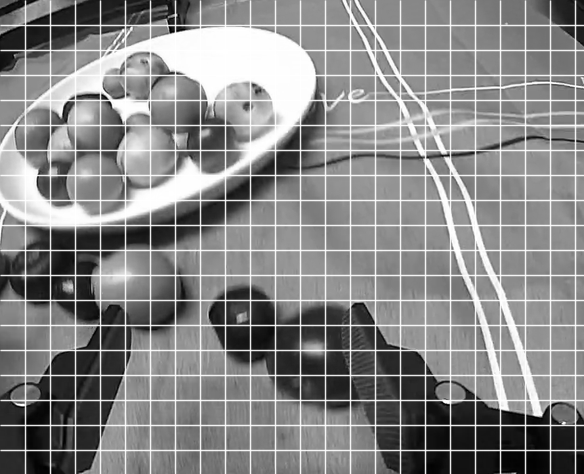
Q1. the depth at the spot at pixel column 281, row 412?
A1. Roughly 158mm.

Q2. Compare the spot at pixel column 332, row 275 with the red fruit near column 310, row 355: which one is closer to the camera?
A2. The red fruit near column 310, row 355.

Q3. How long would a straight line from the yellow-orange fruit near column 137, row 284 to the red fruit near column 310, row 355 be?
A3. Roughly 83mm.

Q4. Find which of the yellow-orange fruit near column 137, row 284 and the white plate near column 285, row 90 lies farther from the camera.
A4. The white plate.

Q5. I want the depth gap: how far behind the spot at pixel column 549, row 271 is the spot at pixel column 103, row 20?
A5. Roughly 312mm.

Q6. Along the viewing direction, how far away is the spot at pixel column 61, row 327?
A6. Roughly 193mm.

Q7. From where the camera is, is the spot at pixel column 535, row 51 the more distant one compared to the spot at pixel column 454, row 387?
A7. Yes.

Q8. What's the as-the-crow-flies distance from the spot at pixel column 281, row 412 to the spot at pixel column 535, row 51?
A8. Roughly 360mm.

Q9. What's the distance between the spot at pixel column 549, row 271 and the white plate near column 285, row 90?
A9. Roughly 212mm.

